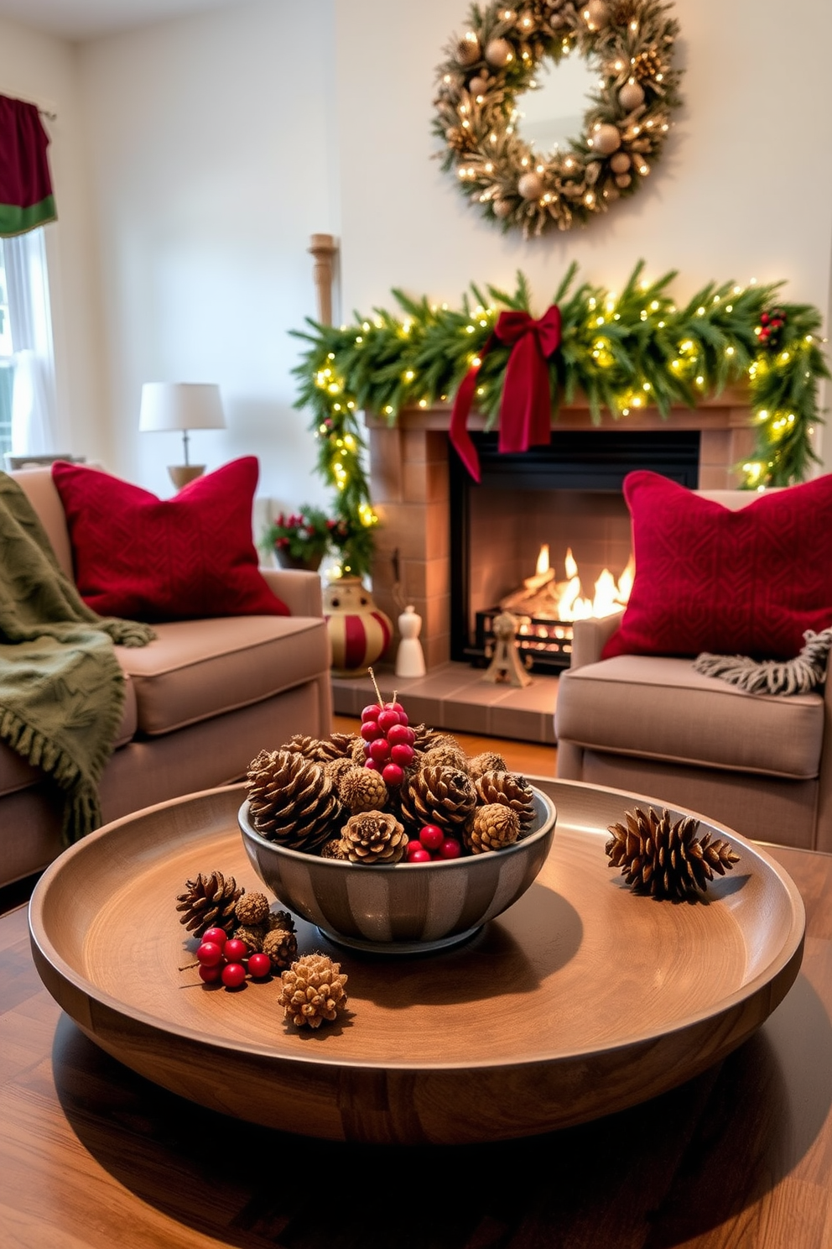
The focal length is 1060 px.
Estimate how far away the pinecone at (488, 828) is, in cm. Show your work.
Endpoints: (463, 830), (521, 830)
Real size ≈ 5.3 cm
Size in pixels = 521 - 463 = 58 px
Depth = focal length * real size / size in pixels = 1060 * 5.3 / 58 = 96.9 cm
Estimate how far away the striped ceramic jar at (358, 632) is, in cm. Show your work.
Endpoints: (358, 577), (358, 675)
Real size ≈ 33.9 cm
Size in pixels = 675 - 577 = 98 px
Depth = focal length * real size / size in pixels = 1060 * 33.9 / 98 = 366.7 cm
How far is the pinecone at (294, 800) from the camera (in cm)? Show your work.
Endpoints: (295, 752), (295, 850)
Real size ≈ 9.1 cm
Size in pixels = 850 - 752 = 98 px
Depth = focal length * real size / size in pixels = 1060 * 9.1 / 98 = 98.4 cm
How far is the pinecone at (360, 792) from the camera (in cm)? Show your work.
Endpoints: (338, 790), (388, 790)
Real size ≈ 4.6 cm
Size in pixels = 388 - 338 = 50 px
Depth = focal length * real size / size in pixels = 1060 * 4.6 / 50 = 97.5 cm
